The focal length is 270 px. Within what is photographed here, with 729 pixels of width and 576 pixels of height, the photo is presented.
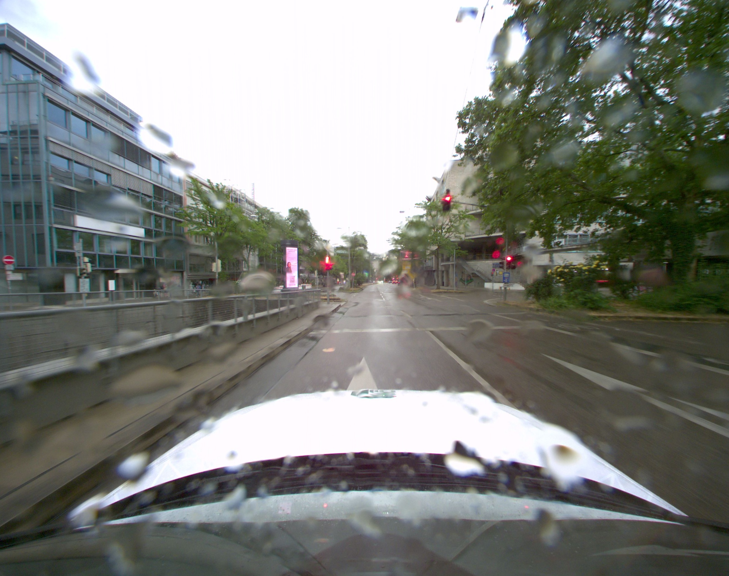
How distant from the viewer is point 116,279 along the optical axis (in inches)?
1026

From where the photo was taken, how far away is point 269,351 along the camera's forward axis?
19.1ft

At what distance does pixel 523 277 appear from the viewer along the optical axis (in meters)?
42.2

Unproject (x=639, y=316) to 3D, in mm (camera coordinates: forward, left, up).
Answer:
(9933, -9811, -1070)

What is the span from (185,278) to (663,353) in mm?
41758

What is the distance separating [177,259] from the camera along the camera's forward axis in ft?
109

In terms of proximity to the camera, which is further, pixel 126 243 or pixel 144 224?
pixel 144 224

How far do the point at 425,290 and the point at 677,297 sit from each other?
31.9 meters

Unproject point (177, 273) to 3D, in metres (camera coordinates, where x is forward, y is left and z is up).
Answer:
(33.57, 23.65, 1.53)

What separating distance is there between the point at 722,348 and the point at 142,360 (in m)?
10.7

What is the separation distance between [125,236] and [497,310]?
3249 cm

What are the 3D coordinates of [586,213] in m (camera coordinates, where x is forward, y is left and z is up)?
(20.15, -16.00, 5.33)

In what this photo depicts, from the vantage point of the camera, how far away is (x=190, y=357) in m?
4.86

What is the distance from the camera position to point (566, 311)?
37.8 feet

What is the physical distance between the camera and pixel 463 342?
686 centimetres

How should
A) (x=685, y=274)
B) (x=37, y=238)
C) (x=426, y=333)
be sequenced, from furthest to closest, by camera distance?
(x=37, y=238)
(x=685, y=274)
(x=426, y=333)

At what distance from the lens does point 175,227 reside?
3407 cm

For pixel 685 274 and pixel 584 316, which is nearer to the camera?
pixel 584 316

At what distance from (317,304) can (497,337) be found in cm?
1034

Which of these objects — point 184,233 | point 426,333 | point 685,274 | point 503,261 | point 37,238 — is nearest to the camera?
point 426,333

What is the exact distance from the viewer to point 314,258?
79473 millimetres

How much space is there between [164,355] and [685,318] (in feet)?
50.2

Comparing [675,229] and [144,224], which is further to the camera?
[144,224]
